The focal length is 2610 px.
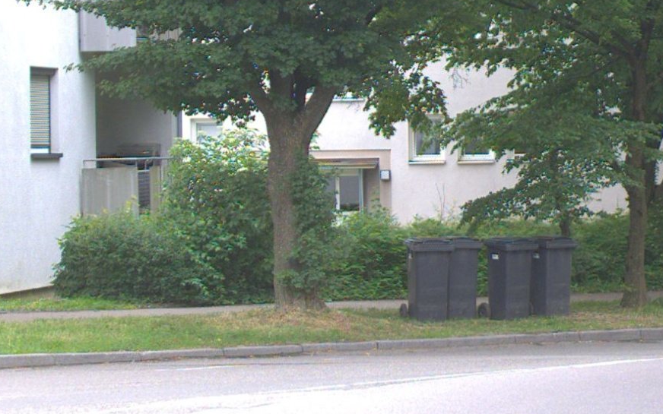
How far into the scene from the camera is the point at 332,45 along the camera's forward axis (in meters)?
26.1

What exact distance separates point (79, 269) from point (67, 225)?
6.36ft

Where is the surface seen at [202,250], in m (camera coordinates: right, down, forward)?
(-1.82, 0.61, 36.90)

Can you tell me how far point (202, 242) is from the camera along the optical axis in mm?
37007

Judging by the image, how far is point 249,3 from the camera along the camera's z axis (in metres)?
26.5

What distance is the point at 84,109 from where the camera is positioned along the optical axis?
4081 centimetres

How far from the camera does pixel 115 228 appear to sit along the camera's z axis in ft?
123

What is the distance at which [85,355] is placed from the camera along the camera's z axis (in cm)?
2336

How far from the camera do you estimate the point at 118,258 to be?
3717 cm

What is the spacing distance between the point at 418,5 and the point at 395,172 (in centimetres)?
3174

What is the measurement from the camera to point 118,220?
41705 millimetres

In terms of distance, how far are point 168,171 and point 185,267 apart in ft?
20.2

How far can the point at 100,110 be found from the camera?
41.6 meters

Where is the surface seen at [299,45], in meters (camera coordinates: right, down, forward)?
(-0.32, -1.60, 26.01)

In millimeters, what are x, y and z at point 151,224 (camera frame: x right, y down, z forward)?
(-2560, 251, 37091)
